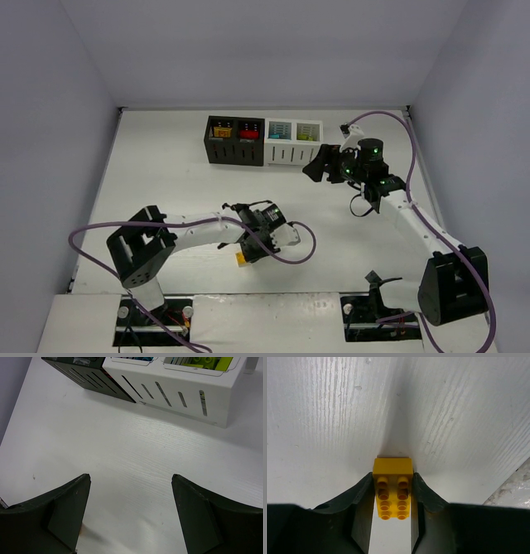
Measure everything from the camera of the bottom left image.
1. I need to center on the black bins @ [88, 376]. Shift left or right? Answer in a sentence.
Relative to the gripper, the black bins @ [88, 376] is on the left.
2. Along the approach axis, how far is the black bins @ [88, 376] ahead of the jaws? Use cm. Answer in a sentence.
The axial distance from the jaws to the black bins @ [88, 376] is 24.4 centimetres.
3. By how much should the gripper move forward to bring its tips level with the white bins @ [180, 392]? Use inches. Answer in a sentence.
Only counting the approach direction, the white bins @ [180, 392] is forward of the fingertip plane by 4.9 inches.
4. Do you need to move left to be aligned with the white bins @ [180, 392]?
No.
